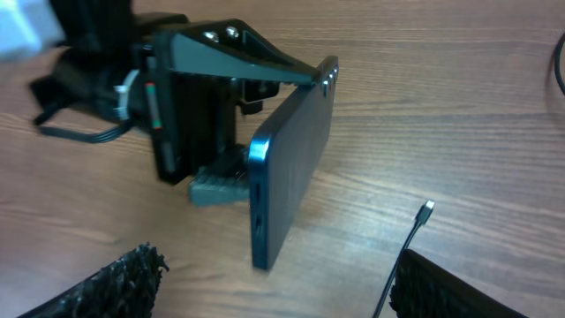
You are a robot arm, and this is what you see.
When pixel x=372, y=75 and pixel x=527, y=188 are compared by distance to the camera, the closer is pixel x=527, y=188.
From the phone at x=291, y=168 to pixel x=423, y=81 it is 33.0 cm.
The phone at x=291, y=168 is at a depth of 14.0 cm.
